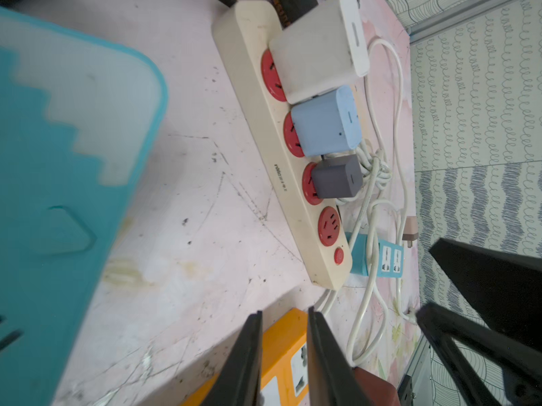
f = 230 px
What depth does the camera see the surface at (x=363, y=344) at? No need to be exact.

around 0.34 meters

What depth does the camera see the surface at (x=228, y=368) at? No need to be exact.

around 0.07 meters

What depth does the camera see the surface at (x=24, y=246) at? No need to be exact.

around 0.08 meters

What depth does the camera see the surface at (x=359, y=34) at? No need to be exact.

around 0.14 meters

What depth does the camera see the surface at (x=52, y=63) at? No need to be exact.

around 0.08 meters

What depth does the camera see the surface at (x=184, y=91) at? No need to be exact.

around 0.15 meters

